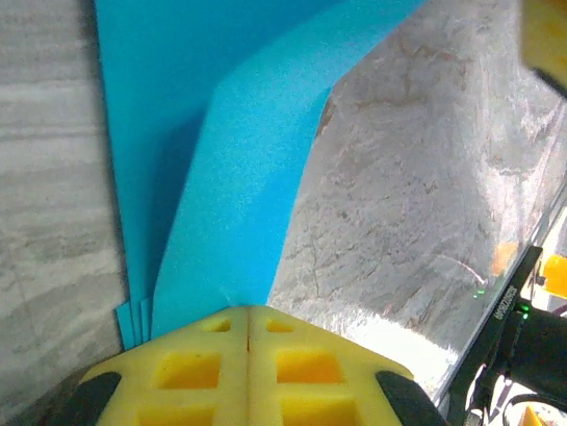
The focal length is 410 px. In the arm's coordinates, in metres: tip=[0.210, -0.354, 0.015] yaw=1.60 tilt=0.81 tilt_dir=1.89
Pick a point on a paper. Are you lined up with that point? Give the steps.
Paper: at (213, 82)
Spot straight below the gripper: (236, 325)
Offset right in the image ≈ -0.009 m
Offset up in the image ≈ 0.055 m
Image right, in the arm's axes = (cos(yaw), sin(yaw)) = (cos(1.60), sin(1.60)) = (-0.029, 1.000)
Image up, in the arm's axes = (-sin(yaw), cos(yaw)) = (-1.000, -0.029)
Move = offset right * image right + offset up * image up = -0.009 * (-0.029, 1.000) + 0.055 * (-1.000, -0.029) = (-0.055, -0.011) m
Goal = tip + move = (0.210, -0.354) + (-0.055, -0.011) = (0.155, -0.365) m
Length of the move = sqrt((-0.055)^2 + (-0.011)^2) = 0.056 m
Lined up (within 0.02 m)? 0.056 >= 0.02, so no
